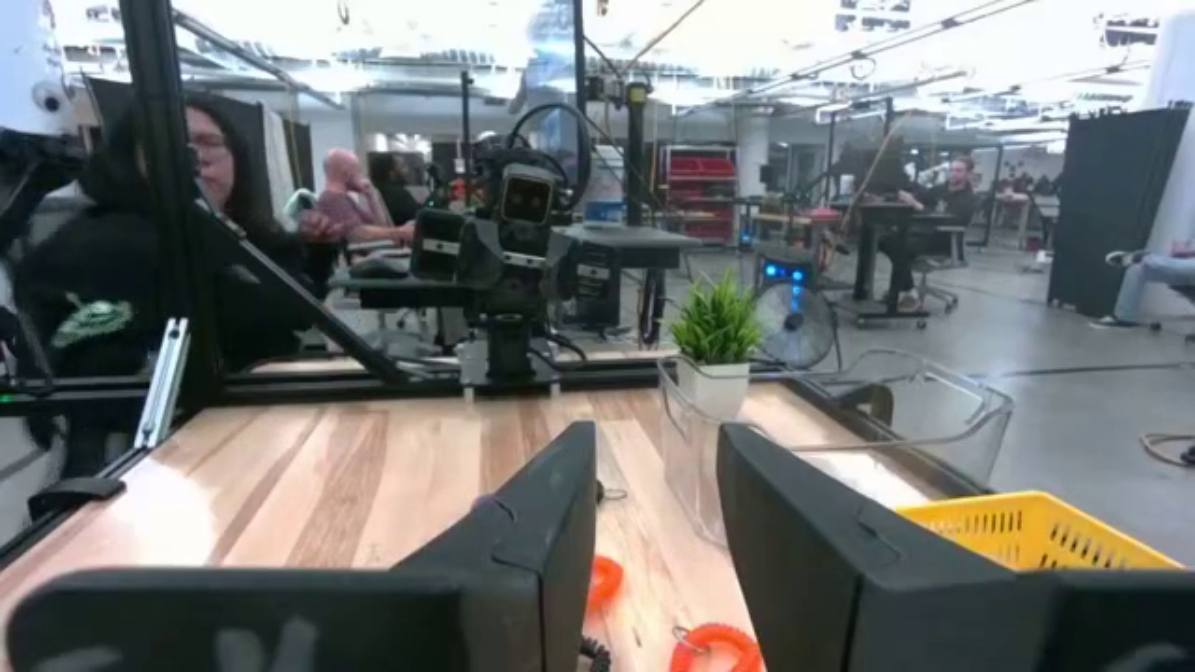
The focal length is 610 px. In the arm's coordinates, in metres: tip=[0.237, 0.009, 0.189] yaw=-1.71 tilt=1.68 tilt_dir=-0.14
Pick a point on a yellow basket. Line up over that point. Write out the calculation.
Yellow basket: at (1022, 529)
Where the gripper would land: below the picture
Error right in the picture: about 0.290 m
Error up in the picture: about 0.267 m
Picture right, in the arm's axes = (cos(yaw), sin(yaw)) = (cos(-1.71), sin(-1.71)) = (-0.139, -0.990)
Picture up, in the arm's axes = (-sin(yaw), cos(yaw)) = (0.990, -0.139)
Move = error right * picture right + error up * picture up = 0.290 * (-0.139, -0.990) + 0.267 * (0.990, -0.139) = (0.224, -0.324) m
Target = tip + move = (0.237, 0.009) + (0.224, -0.324) = (0.461, -0.315) m
Distance to move = sqrt(0.224^2 + (-0.324)^2) = 0.394 m
Lined up to begin with (within 0.02 m)? 0.394 >= 0.02, so no
